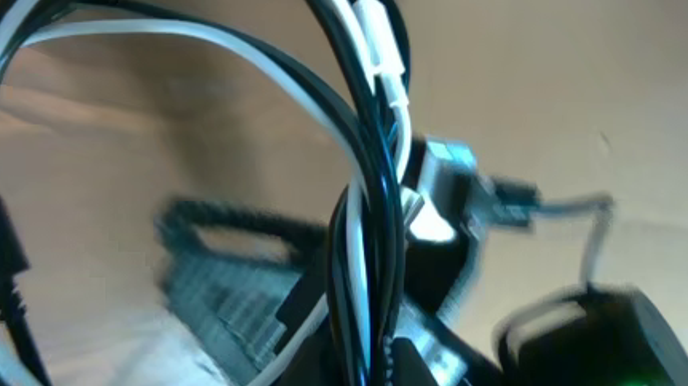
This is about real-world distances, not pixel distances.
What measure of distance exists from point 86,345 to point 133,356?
0.181 feet

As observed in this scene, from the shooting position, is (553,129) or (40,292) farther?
(553,129)

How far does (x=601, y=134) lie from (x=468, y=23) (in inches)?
11.13

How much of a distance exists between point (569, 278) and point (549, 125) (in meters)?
0.25

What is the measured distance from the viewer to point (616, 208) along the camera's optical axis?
2.599 ft

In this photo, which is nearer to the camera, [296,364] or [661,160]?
[296,364]

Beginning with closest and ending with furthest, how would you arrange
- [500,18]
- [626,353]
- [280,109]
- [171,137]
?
[626,353] → [171,137] → [280,109] → [500,18]

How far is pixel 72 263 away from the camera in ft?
1.23

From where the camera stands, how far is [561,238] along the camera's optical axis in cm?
82.9

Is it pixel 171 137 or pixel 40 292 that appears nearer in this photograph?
pixel 40 292

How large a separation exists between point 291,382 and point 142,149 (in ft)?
1.24

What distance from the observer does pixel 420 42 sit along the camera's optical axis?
2.937 feet

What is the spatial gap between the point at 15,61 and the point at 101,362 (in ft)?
0.78

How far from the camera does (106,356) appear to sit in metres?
0.42

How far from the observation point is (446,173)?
8.07 inches

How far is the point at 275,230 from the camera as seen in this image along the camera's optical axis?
0.783 feet

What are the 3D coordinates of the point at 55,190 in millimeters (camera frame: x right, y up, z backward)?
(-193, 2, -352)

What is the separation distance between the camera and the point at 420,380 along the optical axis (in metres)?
0.07

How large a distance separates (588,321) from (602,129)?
0.67 m

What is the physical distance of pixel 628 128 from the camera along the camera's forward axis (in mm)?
778

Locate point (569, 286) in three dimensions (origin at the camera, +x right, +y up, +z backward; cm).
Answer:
(36.5, -15.1, -82.9)

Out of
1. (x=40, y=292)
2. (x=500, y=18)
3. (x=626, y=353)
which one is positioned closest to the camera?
(x=626, y=353)

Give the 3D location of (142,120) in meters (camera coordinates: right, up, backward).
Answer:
(-0.158, 0.057, -0.411)
